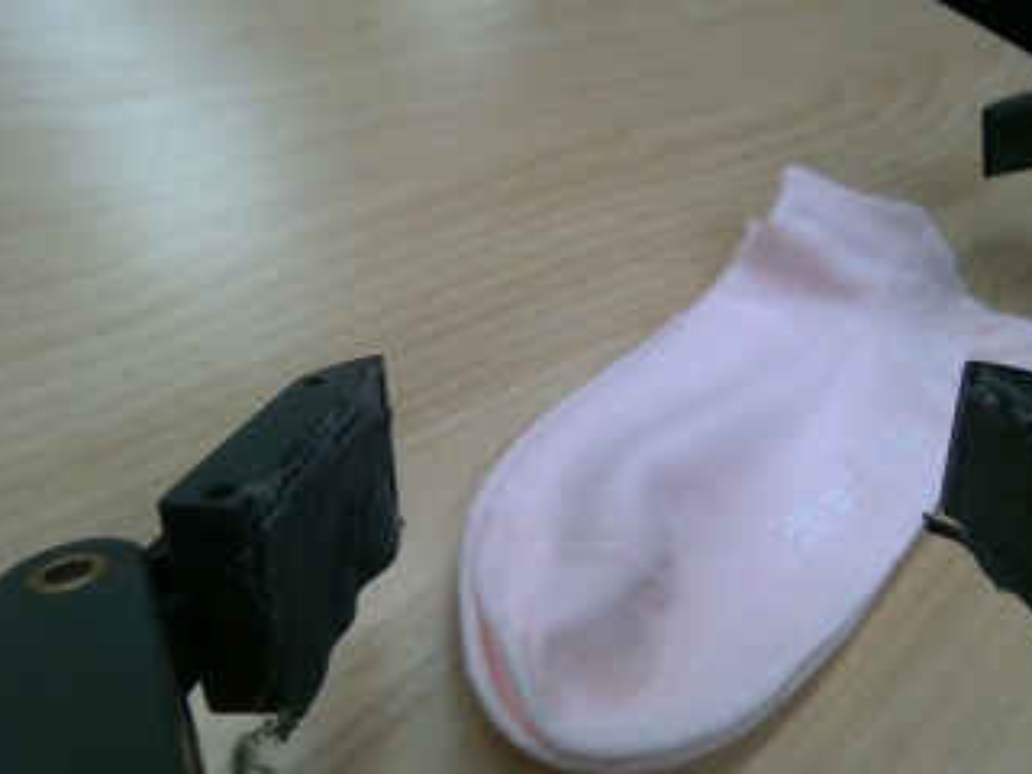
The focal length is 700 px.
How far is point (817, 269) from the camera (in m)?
0.199
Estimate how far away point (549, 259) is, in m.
0.195
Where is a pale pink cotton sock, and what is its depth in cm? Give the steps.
Pixel: (698, 511)
Edge pixels: (613, 368), (861, 613)
Span in pixels = sqrt((861 - 613)**2 + (613 - 368)**2) = 349 px
True span ~ 7.5 cm
Depth = focal length * true span / span in pixels = 700 * 7.5 / 349 = 15.0 cm
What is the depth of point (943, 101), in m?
0.357
